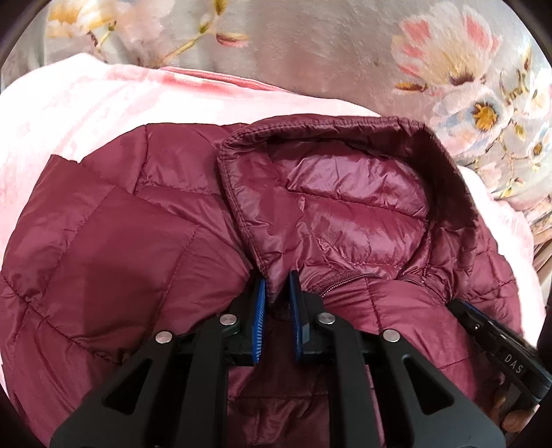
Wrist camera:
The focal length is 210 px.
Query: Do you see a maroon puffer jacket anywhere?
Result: yes
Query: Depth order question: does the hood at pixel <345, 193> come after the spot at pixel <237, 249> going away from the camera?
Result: yes
